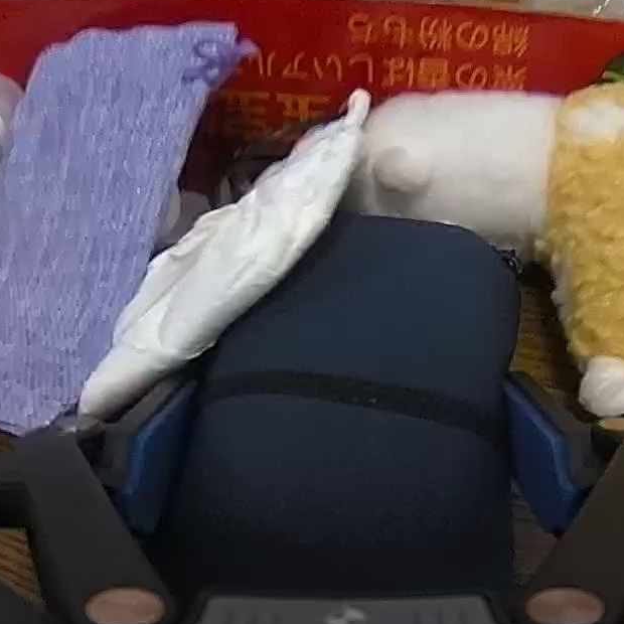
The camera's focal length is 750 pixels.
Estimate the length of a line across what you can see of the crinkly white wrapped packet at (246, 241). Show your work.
True span ~ 8.4 cm
Opposite edges: (78, 399), (363, 133)
Span in the image = sqrt((363 - 78)**2 + (399 - 133)**2) = 390 px
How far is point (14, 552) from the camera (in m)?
0.136
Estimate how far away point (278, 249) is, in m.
0.145
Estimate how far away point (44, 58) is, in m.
0.254
